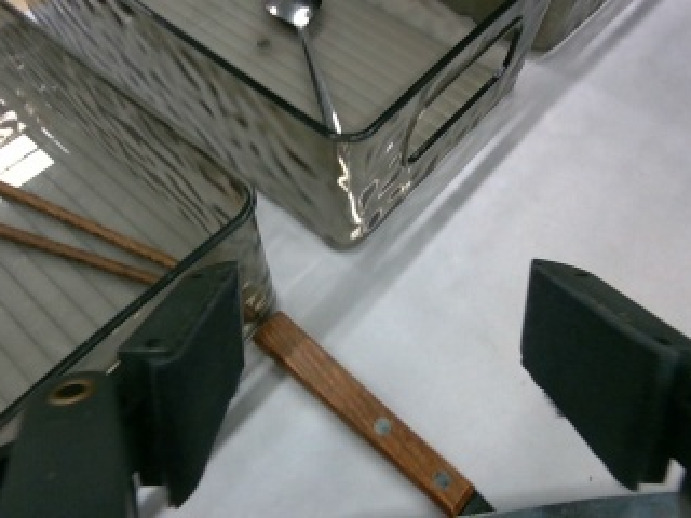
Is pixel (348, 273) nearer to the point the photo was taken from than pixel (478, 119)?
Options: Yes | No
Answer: Yes
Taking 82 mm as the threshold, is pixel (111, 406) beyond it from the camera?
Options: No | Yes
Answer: No
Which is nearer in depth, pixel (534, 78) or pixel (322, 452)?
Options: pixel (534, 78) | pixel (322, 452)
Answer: pixel (322, 452)
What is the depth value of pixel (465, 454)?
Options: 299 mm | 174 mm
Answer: 174 mm
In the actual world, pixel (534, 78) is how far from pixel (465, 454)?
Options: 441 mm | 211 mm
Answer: 211 mm
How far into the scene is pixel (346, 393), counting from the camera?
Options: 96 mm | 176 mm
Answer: 176 mm
